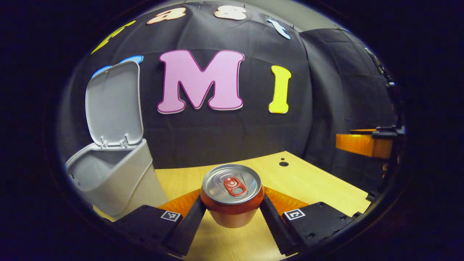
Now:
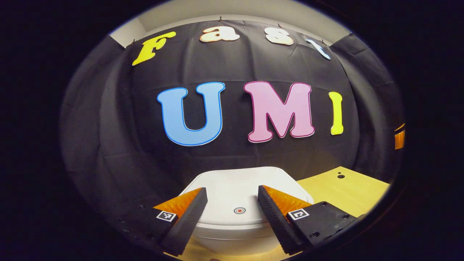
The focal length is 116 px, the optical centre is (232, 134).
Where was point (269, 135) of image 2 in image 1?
[181, 106]
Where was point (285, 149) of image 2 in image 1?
[204, 123]
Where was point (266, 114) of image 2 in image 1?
[179, 82]
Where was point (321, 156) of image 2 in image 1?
[256, 135]
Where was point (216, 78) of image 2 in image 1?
[139, 52]
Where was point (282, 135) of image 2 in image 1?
[197, 105]
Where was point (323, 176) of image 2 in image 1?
[260, 161]
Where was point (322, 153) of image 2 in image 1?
[257, 132]
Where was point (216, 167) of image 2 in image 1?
hidden
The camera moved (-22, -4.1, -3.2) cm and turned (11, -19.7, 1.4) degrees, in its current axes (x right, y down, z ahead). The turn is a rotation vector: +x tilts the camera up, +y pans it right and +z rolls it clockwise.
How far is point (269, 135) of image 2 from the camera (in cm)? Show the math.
Match in image 1: (181, 106)
Lens distortion: too large to triangulate
Depth ~ 51.3 cm
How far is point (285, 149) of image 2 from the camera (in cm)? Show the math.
Match in image 1: (204, 123)
Lens distortion: too large to triangulate
Depth ~ 52.6 cm
